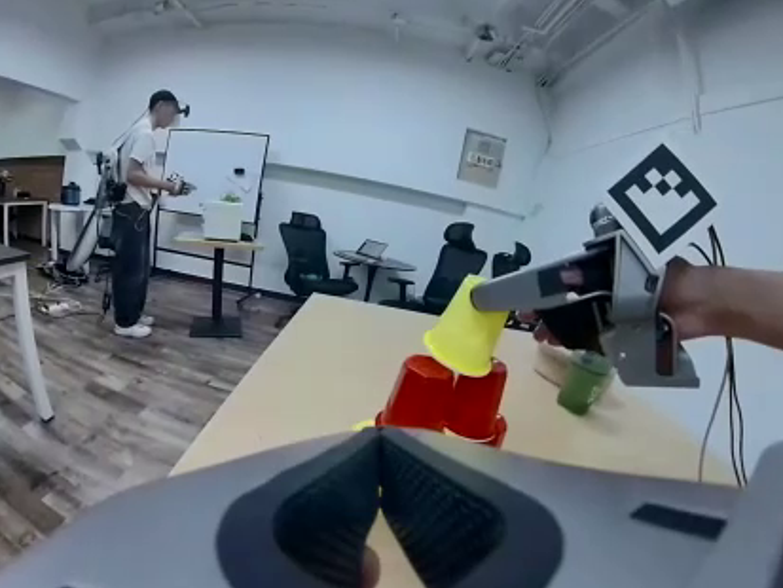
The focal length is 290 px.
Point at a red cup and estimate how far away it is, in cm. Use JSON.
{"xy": [419, 401], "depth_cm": 24.0}
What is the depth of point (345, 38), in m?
2.470
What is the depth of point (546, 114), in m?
2.583
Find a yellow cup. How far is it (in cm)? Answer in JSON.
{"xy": [461, 340], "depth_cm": 23.5}
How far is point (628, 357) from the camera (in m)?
0.162
